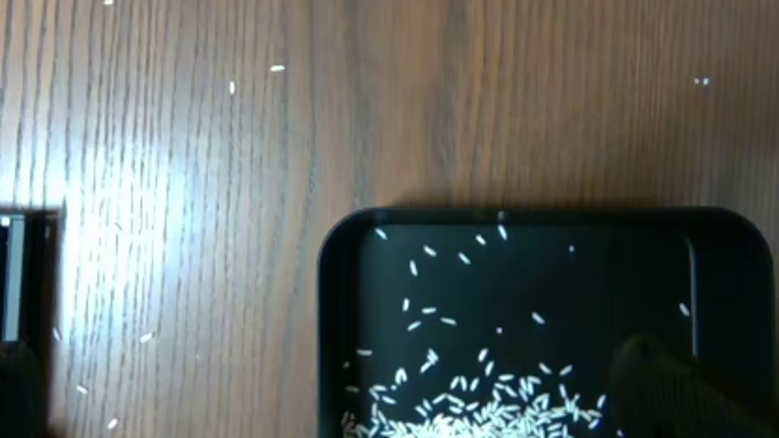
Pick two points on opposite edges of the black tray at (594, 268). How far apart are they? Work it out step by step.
Physical size ~ 18.9 cm
Edge pixels: (319, 349), (772, 349)
Size in pixels = 772 - 319 = 453 px
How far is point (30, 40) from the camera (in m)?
0.30
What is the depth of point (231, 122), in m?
0.30
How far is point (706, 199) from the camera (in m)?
0.29
